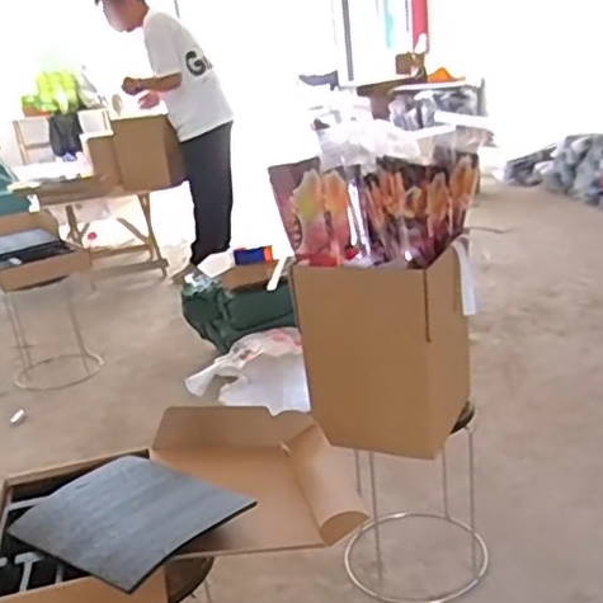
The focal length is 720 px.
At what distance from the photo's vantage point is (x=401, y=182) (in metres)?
1.420

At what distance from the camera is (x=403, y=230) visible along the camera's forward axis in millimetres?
1407

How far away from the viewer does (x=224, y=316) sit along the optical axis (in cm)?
280.6

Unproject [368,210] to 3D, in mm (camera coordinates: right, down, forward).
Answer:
(130, -167, 1377)

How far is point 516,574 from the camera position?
160.8 centimetres

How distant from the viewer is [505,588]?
5.172ft

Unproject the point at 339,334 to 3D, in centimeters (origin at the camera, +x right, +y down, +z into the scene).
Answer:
(7.5, 6.6, 136.5)

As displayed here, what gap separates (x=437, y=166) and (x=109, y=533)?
935 mm

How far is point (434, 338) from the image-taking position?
129.2 cm

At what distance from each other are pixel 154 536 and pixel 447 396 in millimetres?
644

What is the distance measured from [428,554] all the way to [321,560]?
273mm

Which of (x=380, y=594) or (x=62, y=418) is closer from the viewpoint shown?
(x=380, y=594)

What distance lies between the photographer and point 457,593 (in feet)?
5.147

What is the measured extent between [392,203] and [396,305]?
22.5 cm

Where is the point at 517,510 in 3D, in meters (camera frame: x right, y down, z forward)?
(0.562, 0.544, 1.783)

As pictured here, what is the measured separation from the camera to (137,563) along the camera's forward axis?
99.0 centimetres

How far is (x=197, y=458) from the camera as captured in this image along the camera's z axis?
1.388 m

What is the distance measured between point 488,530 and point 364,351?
700 millimetres

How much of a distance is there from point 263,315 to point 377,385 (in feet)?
4.637
